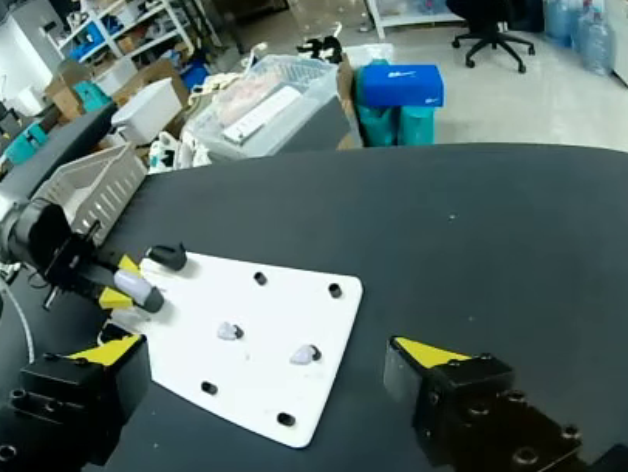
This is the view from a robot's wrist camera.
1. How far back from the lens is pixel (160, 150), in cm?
97.5 cm
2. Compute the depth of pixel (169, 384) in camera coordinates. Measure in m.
0.279 m
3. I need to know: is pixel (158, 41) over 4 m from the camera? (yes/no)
no
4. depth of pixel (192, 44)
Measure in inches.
116.2 in
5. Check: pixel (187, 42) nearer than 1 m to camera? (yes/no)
no
